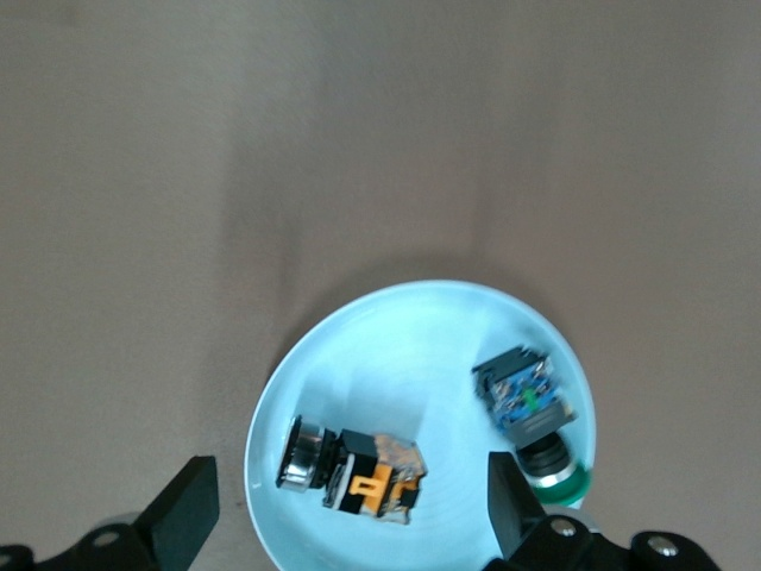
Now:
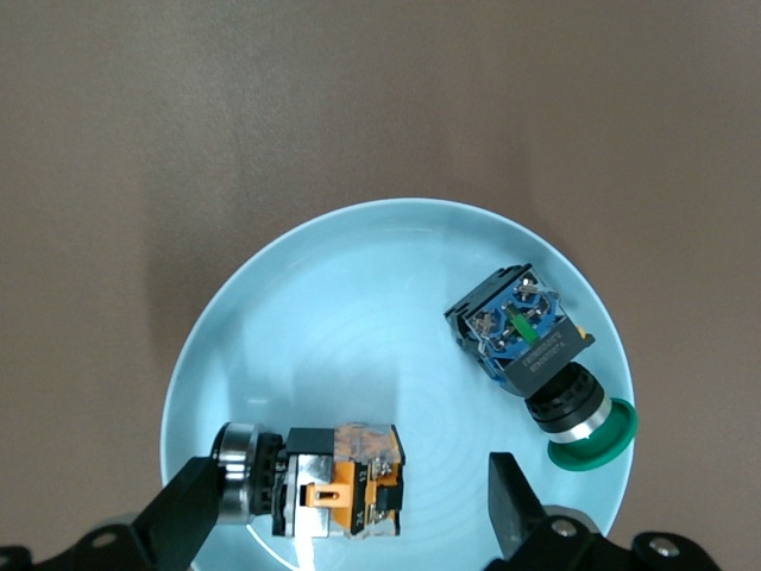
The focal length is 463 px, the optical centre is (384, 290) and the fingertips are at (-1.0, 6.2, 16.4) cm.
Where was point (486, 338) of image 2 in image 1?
[502, 401]
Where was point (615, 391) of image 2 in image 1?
[580, 458]
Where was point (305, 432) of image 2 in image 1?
[354, 435]
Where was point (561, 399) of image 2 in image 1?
[542, 454]
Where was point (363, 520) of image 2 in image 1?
[386, 509]
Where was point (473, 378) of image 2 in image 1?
[480, 421]
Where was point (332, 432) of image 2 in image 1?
[372, 439]
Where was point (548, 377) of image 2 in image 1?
[537, 438]
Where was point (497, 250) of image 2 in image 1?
[520, 331]
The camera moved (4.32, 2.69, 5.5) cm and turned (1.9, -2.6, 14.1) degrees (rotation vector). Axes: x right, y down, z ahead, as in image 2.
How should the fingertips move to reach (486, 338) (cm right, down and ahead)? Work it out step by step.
Match in image 1: (502, 401)
Lens distortion: small
With the camera's turn undone = (502, 401) rotated by (-1.9, 2.6, -14.1) degrees = (551, 383)
Disparity in x = 551 − 486 = 65 px
Pixels from centre = 551 − 384 = 167 px
Depth = (focal length × move right − pixels from centre × move ahead) / disparity = (463 × 4.32 − 167 × 5.5) / 65 = (2000.16 − 918.5) / 65 = 1081.66 / 65 = 16.6 cm
Right of the camera = (x − centre x) × depth / focal length = (486 − 384) × 16.6 / 463 = 3.7 cm
Down from the camera = (y − centre y) × depth / focal length = (338 − 290) × 16.6 / 463 = 1.7 cm
Offset = (right, down, depth) − fingertips = (3.7, 1.7, 16.6) − (-1.0, 6.2, 16.4) = (4.7, -4.5, 0.2) cm
Would closing now pinch that exact spot? no
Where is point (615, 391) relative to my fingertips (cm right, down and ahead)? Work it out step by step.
Match in image 1: (580, 458)
Lens distortion: small
With the camera's turn undone = (580, 458) rotated by (-1.9, 2.6, -14.1) degrees = (646, 422)
Disparity in x = 646 − 615 = 31 px
Pixels from centre = 646 − 384 = 262 px
Depth = (focal length × move right − pixels from centre × move ahead) / disparity = (463 × 4.32 − 262 × 5.5) / 31 = (2000.16 − 1441) / 31 = 559.16 / 31 = 18.0 cm
Right of the camera = (x − centre x) × depth / focal length = (615 − 384) × 18.0 / 463 = 9.0 cm
Down from the camera = (y − centre y) × depth / focal length = (391 − 290) × 18.0 / 463 = 3.9 cm
Offset = (right, down, depth) − fingertips = (9.0, 3.9, 18.0) − (-1.0, 6.2, 16.4) = (10.0, -2.3, 1.6) cm
Would closing now pinch that exact spot? no
